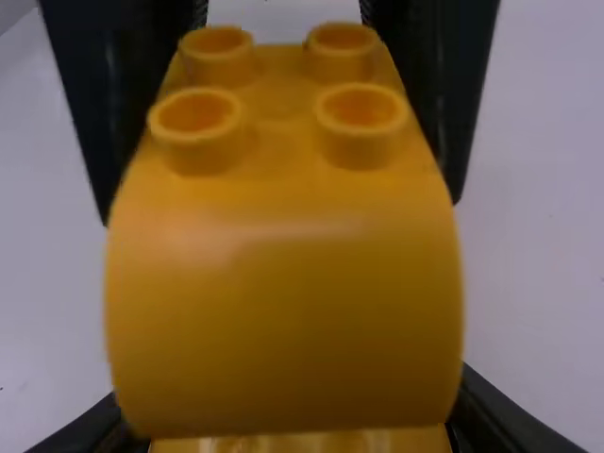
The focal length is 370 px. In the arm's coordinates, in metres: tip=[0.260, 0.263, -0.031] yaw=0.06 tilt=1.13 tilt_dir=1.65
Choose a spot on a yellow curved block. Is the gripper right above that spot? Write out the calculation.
Yellow curved block: at (284, 320)
Spot straight below the gripper: (305, 366)
Offset right in the picture ≈ 0.001 m
Offset up in the picture ≈ -0.017 m (as if seen from straight overhead; perspective puts the point's pixel above the landing spot)
Picture right, in the arm's axes = (cos(yaw), sin(yaw)) = (cos(0.06), sin(0.06)) = (0.998, 0.060)
Picture up, in the arm's axes = (-sin(yaw), cos(yaw)) = (-0.060, 0.998)
Move = offset right × picture right + offset up × picture up = 0.001 × (0.998, 0.060) + (-0.017) × (-0.060, 0.998) = (0.002, -0.017) m
Target = tip + move = (0.260, 0.263) + (0.002, -0.017) = (0.262, 0.246) m
Distance to move = √(0.002² + (-0.017)²) = 0.017 m
Lined up (within 0.02 m)? 0.017 < 0.02, so yes
